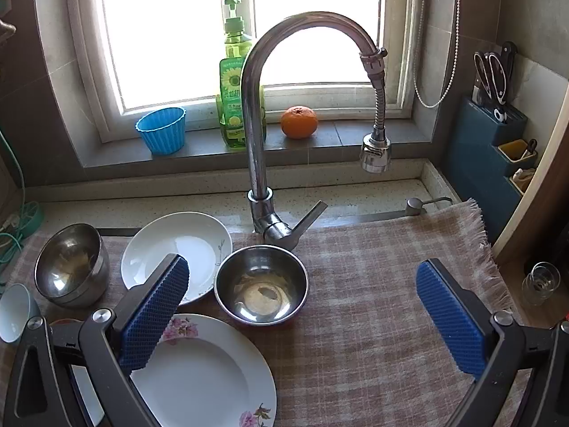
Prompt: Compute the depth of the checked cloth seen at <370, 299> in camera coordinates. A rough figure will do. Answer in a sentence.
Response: Looking through the camera, the checked cloth seen at <370, 299> is about 34 cm away.

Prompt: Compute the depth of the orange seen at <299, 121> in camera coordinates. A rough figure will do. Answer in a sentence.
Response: Looking through the camera, the orange seen at <299, 121> is about 52 cm away.

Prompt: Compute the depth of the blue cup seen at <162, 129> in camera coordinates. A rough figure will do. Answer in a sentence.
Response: Looking through the camera, the blue cup seen at <162, 129> is about 48 cm away.

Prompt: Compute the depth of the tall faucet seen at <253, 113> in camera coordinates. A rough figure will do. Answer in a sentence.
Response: Looking through the camera, the tall faucet seen at <253, 113> is about 31 cm away.

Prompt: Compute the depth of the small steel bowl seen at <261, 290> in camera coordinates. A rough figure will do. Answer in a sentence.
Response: Looking through the camera, the small steel bowl seen at <261, 290> is about 33 cm away.

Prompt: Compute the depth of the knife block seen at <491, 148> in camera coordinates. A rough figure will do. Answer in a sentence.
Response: Looking through the camera, the knife block seen at <491, 148> is about 39 cm away.

